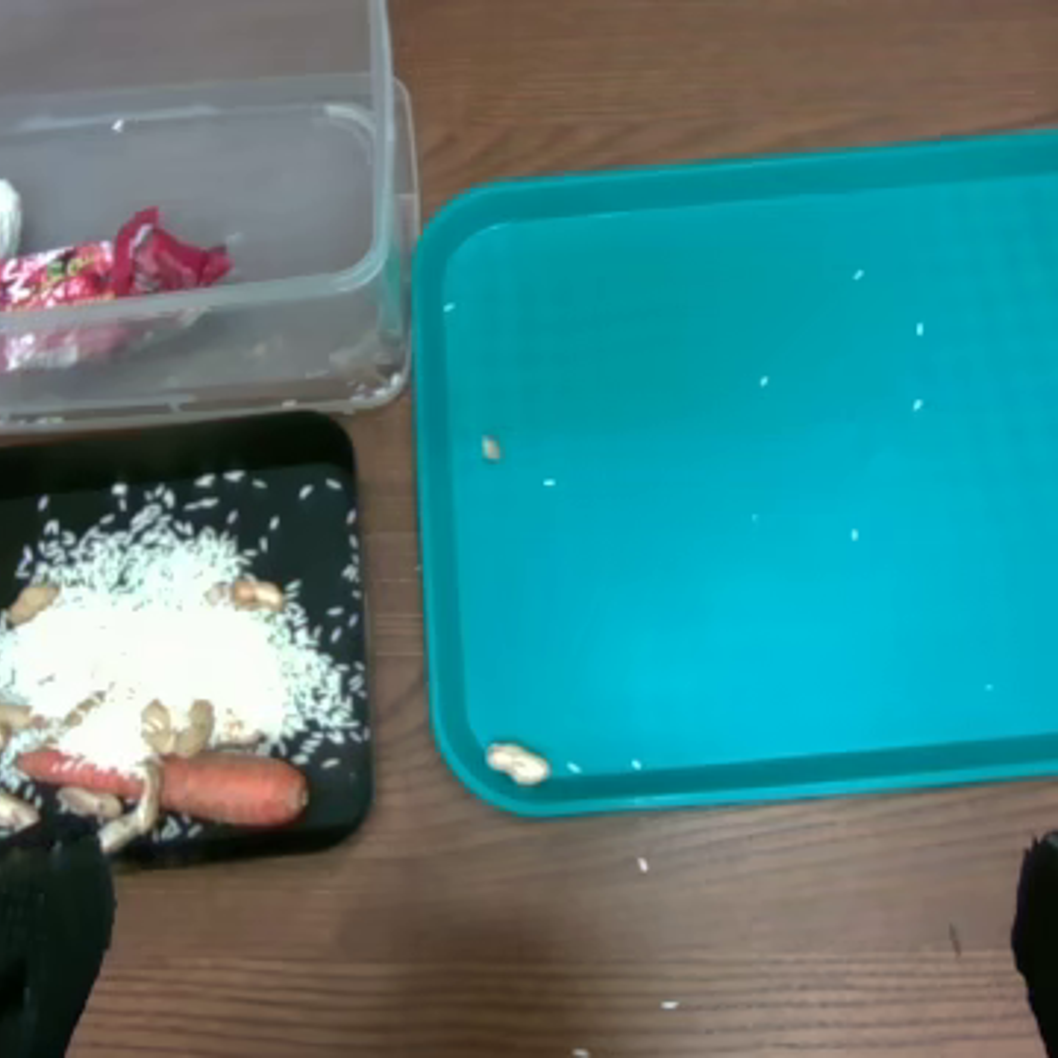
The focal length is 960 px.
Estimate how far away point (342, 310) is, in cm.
38.1
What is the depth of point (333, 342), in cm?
40.8
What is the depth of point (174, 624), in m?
0.433
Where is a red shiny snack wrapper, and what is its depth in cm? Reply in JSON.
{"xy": [83, 274], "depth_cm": 46.0}
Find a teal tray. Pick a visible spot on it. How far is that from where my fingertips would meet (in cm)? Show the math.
Where the fingertips would meet: pixel (559, 869), depth ≈ 9.5 cm
Teal tray: pixel (906, 527), depth ≈ 43.3 cm
Forward = object depth − fingertip depth = 43.3 − 9.5 = 33.8 cm
Right of the fingertips ≈ 15.4 cm
Down from the fingertips ≈ -3.6 cm
Distance = √(forward² + right² + down²) = √(33.8² + 15.4² + (-3.6)²) = 37.3 cm
